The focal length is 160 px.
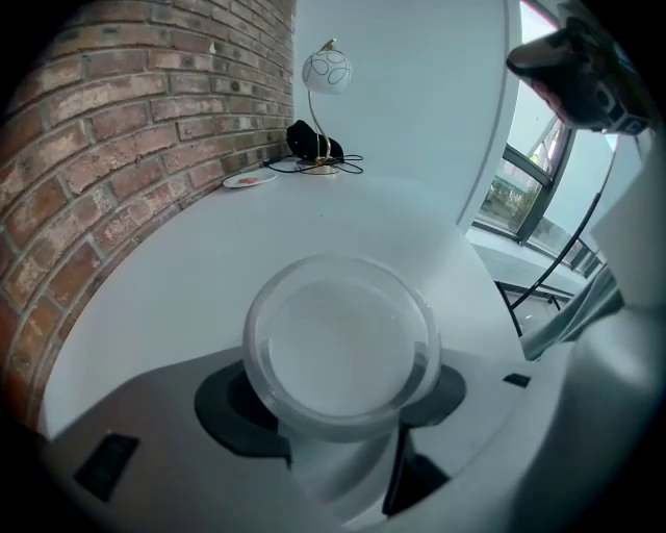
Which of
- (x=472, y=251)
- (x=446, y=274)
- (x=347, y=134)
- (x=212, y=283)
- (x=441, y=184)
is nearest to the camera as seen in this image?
(x=212, y=283)

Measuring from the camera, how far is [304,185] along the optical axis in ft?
1.183

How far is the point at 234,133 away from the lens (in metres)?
0.344

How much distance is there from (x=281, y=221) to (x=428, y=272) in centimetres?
21.9

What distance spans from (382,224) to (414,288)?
0.128 m

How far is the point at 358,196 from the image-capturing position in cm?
32.8

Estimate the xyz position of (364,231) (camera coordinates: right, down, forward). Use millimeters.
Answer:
(47, -47, 225)

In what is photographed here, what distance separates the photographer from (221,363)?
0.299ft

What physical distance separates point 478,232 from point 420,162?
33.66 inches

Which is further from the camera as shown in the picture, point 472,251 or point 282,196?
point 282,196

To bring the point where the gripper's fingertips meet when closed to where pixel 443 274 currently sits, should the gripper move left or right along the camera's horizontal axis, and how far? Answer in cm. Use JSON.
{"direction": "right", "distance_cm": 13.0}

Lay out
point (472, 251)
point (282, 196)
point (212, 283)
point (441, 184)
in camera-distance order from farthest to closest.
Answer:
1. point (441, 184)
2. point (282, 196)
3. point (472, 251)
4. point (212, 283)

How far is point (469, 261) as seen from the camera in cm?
19.3

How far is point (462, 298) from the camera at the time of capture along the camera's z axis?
146mm

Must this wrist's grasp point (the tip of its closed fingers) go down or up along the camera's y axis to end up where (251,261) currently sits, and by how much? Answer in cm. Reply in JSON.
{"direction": "up", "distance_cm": 5.6}

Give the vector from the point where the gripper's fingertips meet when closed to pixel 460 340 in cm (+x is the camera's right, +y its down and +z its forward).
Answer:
(10.9, 1.7, 0.2)

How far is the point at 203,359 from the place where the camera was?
0.303 feet

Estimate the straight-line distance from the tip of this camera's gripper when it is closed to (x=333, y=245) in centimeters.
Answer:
11.7

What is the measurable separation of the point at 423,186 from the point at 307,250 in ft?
1.639

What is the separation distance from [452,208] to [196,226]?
1.156 m

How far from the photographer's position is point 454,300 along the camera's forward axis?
0.472 feet

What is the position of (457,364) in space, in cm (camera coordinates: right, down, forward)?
(10.7, 8.7, 10.0)

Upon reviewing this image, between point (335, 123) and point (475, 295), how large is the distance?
881 mm

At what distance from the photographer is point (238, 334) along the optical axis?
0.358ft

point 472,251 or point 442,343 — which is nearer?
point 442,343

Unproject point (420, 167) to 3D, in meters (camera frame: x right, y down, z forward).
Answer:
(0.464, -0.511, 0.687)

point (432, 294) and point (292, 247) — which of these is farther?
point (292, 247)
